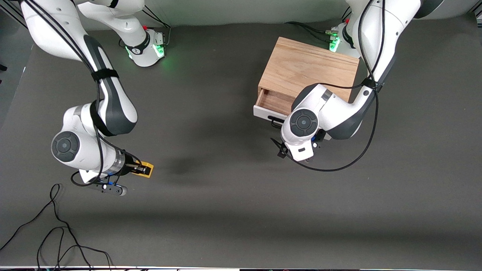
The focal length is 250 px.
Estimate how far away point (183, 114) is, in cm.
116.5
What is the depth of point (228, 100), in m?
1.183
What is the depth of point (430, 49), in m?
1.230
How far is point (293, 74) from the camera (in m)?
0.970
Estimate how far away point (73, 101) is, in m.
1.219
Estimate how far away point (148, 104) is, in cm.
119.0
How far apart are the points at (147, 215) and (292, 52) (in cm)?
89.4
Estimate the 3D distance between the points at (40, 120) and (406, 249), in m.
1.693
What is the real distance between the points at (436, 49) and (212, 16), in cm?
114.8
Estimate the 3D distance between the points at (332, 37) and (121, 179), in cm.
121.5
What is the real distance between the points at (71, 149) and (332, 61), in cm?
91.9
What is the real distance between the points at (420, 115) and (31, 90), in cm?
189.4
